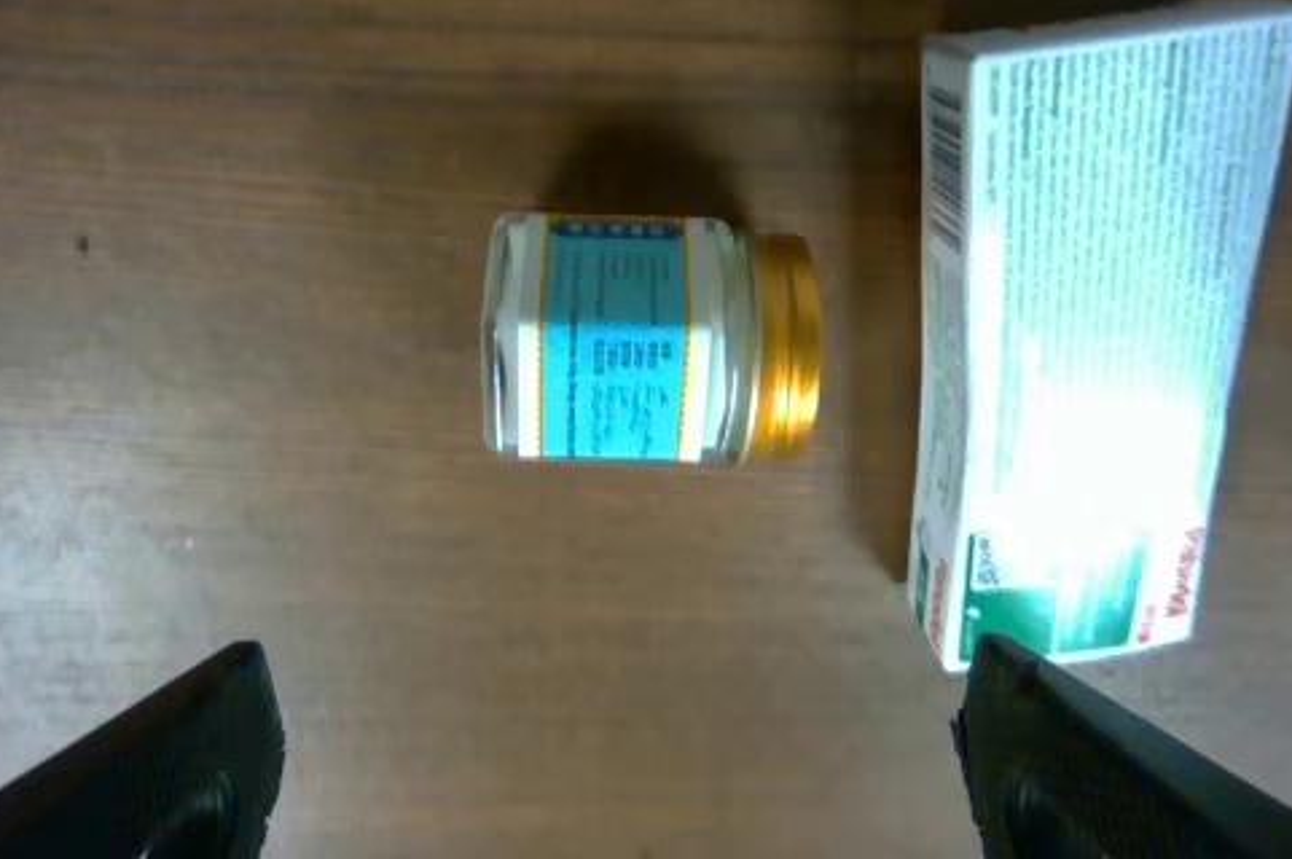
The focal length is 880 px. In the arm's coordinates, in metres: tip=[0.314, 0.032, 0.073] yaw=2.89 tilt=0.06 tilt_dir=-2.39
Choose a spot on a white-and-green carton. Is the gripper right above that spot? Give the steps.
White-and-green carton: pixel (1105, 122)
Going straight down, the gripper lands at: (614, 477)
Offset right in the image ~ 0.073 m
Offset up in the image ~ 0.054 m
Image right, in the arm's axes = (cos(yaw), sin(yaw)) = (cos(2.89), sin(2.89)) = (-0.969, 0.249)
Image up, in the arm's axes = (-sin(yaw), cos(yaw)) = (-0.249, -0.969)
Move = offset right * image right + offset up * image up = 0.073 * (-0.969, 0.249) + 0.054 * (-0.249, -0.969) = (-0.084, -0.034) m
New position = tip + move = (0.314, 0.032) + (-0.084, -0.034) = (0.230, -0.002) m
Length of the move = sqrt((-0.084)**2 + (-0.034)**2) = 0.091 m
Lined up (within 0.02 m)? 0.091 >= 0.02, so no
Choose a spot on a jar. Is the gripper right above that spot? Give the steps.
Jar: pixel (654, 320)
Going straight down, the gripper lands at: (614, 477)
Offset right in the image ~ 0.006 m
Offset up in the image ~ 0.026 m
Image right, in the arm's axes = (cos(yaw), sin(yaw)) = (cos(2.89), sin(2.89)) = (-0.969, 0.249)
Image up, in the arm's axes = (-sin(yaw), cos(yaw)) = (-0.249, -0.969)
Move = offset right * image right + offset up * image up = 0.006 * (-0.969, 0.249) + 0.026 * (-0.249, -0.969) = (-0.012, -0.024) m
New position = tip + move = (0.314, 0.032) + (-0.012, -0.024) = (0.302, 0.008) m
Length of the move = sqrt((-0.012)**2 + (-0.024)**2) = 0.027 m
Lined up (within 0.02 m)? 0.027 >= 0.02, so no
